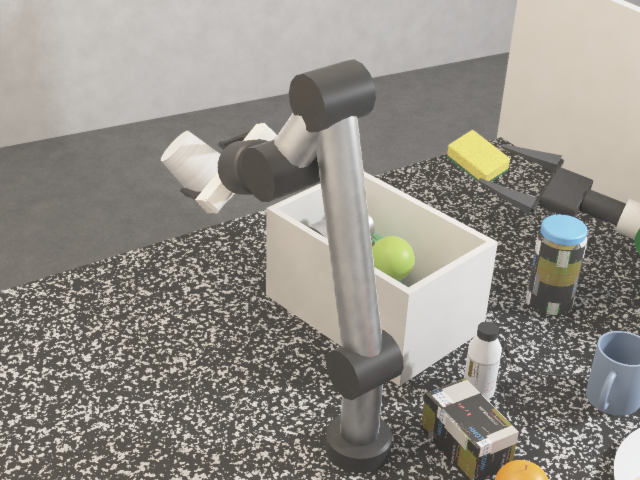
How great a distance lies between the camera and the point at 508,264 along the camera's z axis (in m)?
1.76

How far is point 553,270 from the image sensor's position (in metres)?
1.59

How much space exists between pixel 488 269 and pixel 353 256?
0.39 m

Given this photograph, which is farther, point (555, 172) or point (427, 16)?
point (427, 16)

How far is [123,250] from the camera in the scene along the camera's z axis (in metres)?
2.86

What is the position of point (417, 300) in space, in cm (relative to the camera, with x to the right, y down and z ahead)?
(13.8, 8.6, 141.3)

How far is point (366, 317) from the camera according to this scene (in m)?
1.23

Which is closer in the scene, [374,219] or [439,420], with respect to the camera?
[439,420]

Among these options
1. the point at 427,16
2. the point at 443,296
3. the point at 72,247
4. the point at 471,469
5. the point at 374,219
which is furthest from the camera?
the point at 427,16

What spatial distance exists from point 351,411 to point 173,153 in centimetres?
44.8

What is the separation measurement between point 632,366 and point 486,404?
0.718 ft

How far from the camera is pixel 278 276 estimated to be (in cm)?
161.3

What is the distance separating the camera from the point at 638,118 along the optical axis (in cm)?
182.6

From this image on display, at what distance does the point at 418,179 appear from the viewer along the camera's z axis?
199.7cm

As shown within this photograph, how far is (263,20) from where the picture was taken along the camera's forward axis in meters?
3.56

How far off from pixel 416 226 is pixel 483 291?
0.15 metres

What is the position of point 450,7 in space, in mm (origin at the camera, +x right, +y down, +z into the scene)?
(511, -910, 3910)

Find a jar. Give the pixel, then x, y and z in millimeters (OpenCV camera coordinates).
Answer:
[556,264], at (374, 39, 1579)
